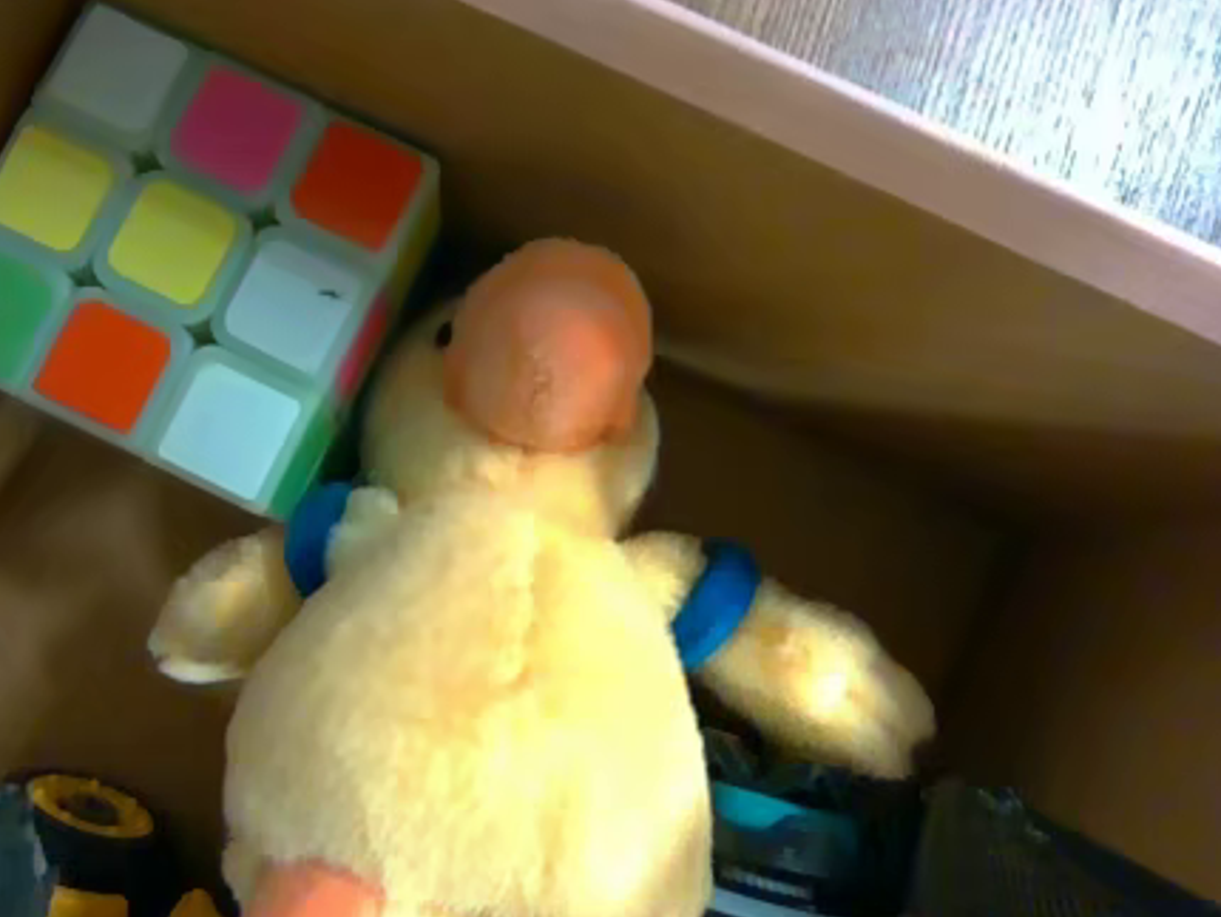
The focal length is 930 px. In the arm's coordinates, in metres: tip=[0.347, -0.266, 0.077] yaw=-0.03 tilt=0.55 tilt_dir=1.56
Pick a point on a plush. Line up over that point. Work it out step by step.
Plush: pixel (467, 787)
Where the gripper would land: (485, 822)
Gap right in the image ≈ -0.002 m
Gap up in the image ≈ 0.004 m
Image right, in the arm's axes = (cos(yaw), sin(yaw)) = (cos(-0.03), sin(-0.03)) = (1.000, -0.030)
Image up, in the arm's axes = (-sin(yaw), cos(yaw)) = (0.030, 1.000)
Move = gap right * image right + gap up * image up = -0.002 * (1.000, -0.030) + 0.004 * (0.030, 1.000) = (-0.002, 0.004) m
Target = tip + move = (0.347, -0.266) + (-0.002, 0.004) = (0.345, -0.262) m
Length of the move = sqrt((-0.002)^2 + 0.004^2) = 0.004 m
Lined up before moving (within 0.02 m)? 0.004 < 0.02, so yes
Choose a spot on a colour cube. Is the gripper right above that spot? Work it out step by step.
Colour cube: pixel (188, 248)
Where the gripper would land: (485, 822)
Gap right in the image ≈ -0.042 m
Gap up in the image ≈ 0.073 m
Image right, in the arm's axes = (cos(yaw), sin(yaw)) = (cos(-0.03), sin(-0.03)) = (1.000, -0.030)
Image up, in the arm's axes = (-sin(yaw), cos(yaw)) = (0.030, 1.000)
Move = gap right * image right + gap up * image up = -0.042 * (1.000, -0.030) + 0.073 * (0.030, 1.000) = (-0.040, 0.074) m
Target = tip + move = (0.347, -0.266) + (-0.040, 0.074) = (0.307, -0.192) m
Length of the move = sqrt((-0.040)^2 + 0.074^2) = 0.084 m
Lined up (within 0.02 m)? 0.084 >= 0.02, so no
